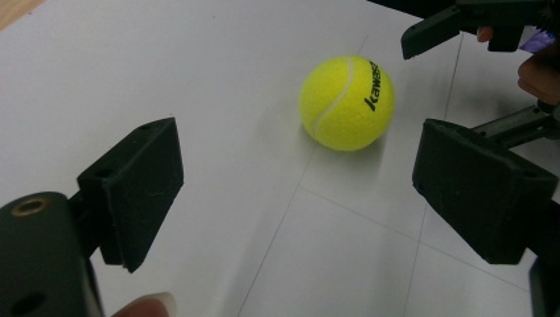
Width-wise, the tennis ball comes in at 2.4 inches.
